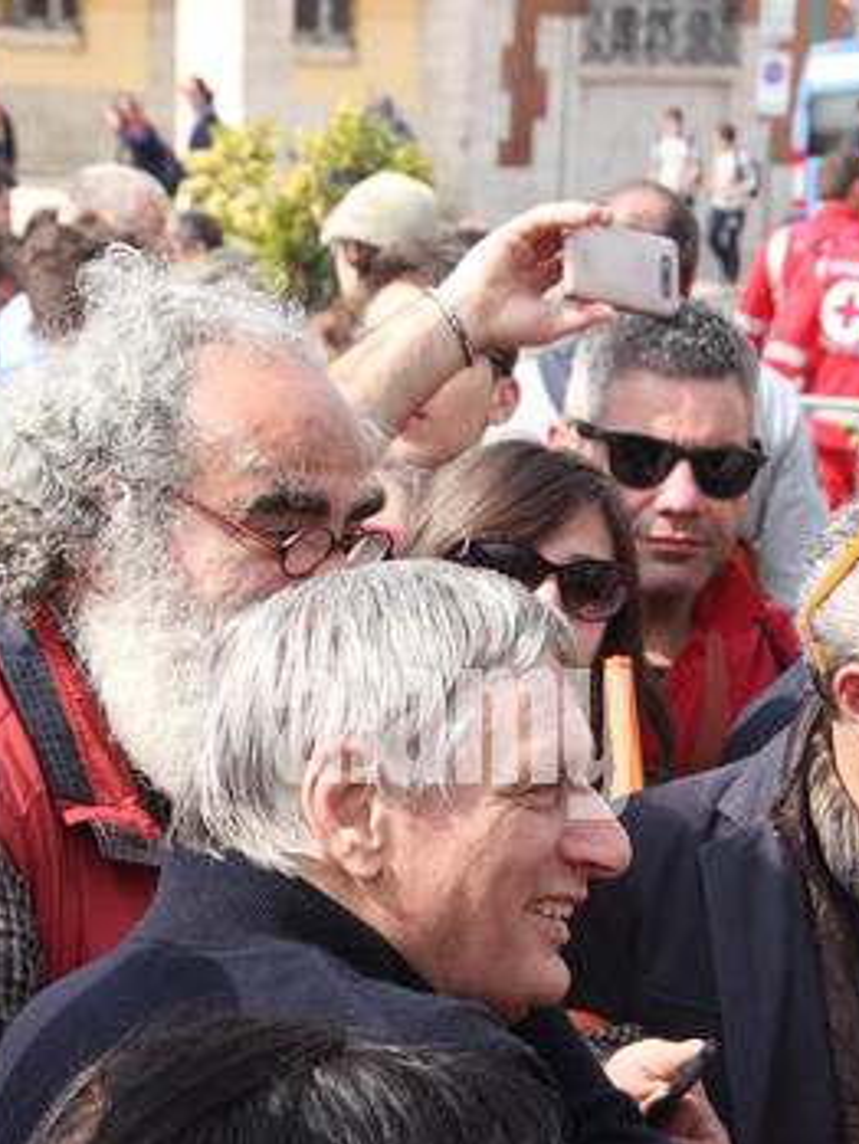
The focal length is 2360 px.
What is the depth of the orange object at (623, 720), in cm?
306.1
